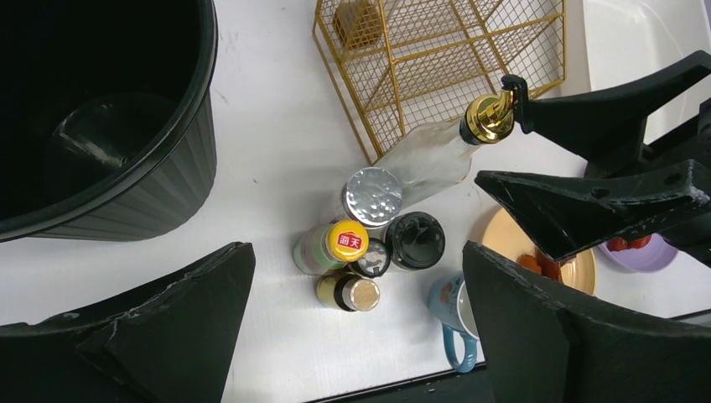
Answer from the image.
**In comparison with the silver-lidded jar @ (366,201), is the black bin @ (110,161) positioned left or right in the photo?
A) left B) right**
A)

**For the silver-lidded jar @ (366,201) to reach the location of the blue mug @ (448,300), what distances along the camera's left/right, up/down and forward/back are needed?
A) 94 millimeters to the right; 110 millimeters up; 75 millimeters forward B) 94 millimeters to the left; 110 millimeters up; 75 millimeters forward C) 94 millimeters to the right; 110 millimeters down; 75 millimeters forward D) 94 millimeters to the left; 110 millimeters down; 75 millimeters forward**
C)

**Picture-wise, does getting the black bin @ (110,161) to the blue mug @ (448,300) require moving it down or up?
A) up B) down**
B)

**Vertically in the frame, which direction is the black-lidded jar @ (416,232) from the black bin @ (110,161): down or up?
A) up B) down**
B)

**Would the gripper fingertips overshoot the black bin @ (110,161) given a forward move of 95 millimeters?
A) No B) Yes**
A)

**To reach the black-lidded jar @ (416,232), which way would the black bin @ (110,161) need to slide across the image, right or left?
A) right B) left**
A)

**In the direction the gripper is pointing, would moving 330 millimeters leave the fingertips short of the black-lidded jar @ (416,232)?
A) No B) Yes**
A)

